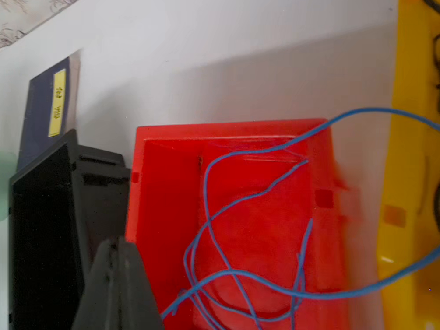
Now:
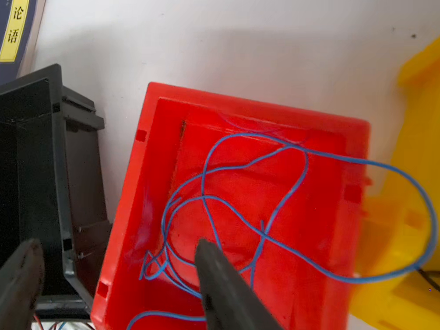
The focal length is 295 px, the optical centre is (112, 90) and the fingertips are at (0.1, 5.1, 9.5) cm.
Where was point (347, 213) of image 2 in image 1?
[322, 221]
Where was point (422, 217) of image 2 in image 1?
[404, 212]
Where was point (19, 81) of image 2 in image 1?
[49, 149]
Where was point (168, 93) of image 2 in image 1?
[154, 133]
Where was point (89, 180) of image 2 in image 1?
[118, 227]
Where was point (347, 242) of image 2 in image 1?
[328, 254]
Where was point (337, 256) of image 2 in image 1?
[321, 272]
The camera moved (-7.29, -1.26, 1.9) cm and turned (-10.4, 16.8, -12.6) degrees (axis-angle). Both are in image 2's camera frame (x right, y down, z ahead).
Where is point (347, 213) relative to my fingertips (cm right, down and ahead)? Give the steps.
Match in image 1: (322, 221)
Lens distortion: small
Without the rotation = (322, 221) rotated by (10.4, -16.8, 12.6) degrees = (183, 175)
Disparity in x = 183 - 347 = -164 px
Pixels from centre = 183 - 112 = 71 px
Depth = (focal length * move right - pixels from centre * move ahead) / disparity = (295 * (-7.29) - 71 * 1.9) / (-164) = (-2150.55 - 134.9) / (-164) = -2285.45 / (-164) = 13.9 cm
Right of the camera ~ 11.1 cm
Down from the camera ~ 5.5 cm
Offset = (right, down, depth) - fingertips = (11.1, 5.5, 13.9) - (0.1, 5.1, 9.5) = (11.0, 0.4, 4.4) cm
Between the fingers? no
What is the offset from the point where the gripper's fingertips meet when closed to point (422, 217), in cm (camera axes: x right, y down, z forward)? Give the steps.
Match in image 1: (404, 212)
Lens distortion: small
Without the rotation = (404, 212) rotated by (10.4, -16.8, 12.6) degrees = (239, 175)
Disparity in x = 239 - 422 = -183 px
Pixels from centre = 239 - 112 = 127 px
Depth = (focal length * move right - pixels from centre * move ahead) / disparity = (295 * (-7.29) - 127 * 1.9) / (-183) = (-2150.55 - 241.3) / (-183) = -2391.85 / (-183) = 13.1 cm
Right of the camera ~ 13.8 cm
Down from the camera ~ 5.3 cm
Offset = (right, down, depth) - fingertips = (13.8, 5.3, 13.1) - (0.1, 5.1, 9.5) = (13.7, 0.2, 3.6) cm
Between the fingers? no
